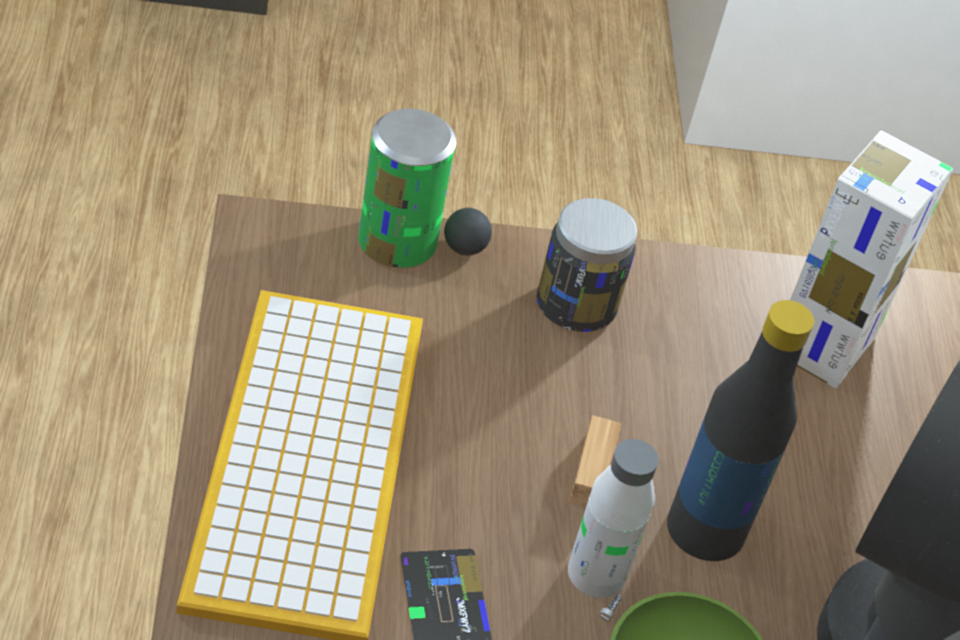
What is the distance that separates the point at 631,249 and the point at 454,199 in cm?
108.0

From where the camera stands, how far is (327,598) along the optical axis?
1.190 meters

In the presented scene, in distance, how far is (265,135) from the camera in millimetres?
2468

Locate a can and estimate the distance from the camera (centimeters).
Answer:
[405, 187], 136.8 centimeters

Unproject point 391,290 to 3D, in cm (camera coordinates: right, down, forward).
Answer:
(-7.2, -2.4, 142.0)

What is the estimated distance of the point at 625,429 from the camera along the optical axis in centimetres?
135.5

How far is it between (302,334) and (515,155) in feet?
3.962

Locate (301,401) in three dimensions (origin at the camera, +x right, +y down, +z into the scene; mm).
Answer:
(-133, 61, 1305)

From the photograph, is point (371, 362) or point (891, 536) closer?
point (891, 536)

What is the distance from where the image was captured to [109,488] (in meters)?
2.015

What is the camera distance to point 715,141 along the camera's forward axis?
2.584 meters

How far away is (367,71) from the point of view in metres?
2.597

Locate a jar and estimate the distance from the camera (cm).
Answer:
(587,265), 136.2 cm

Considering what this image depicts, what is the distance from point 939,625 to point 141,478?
1.390m

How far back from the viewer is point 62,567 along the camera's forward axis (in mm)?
1933

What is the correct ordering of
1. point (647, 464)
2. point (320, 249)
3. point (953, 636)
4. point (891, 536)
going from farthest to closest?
point (320, 249)
point (647, 464)
point (891, 536)
point (953, 636)

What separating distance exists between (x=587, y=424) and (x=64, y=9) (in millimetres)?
1521

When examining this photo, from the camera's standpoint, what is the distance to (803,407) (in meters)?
1.399

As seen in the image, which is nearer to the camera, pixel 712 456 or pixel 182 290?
pixel 712 456
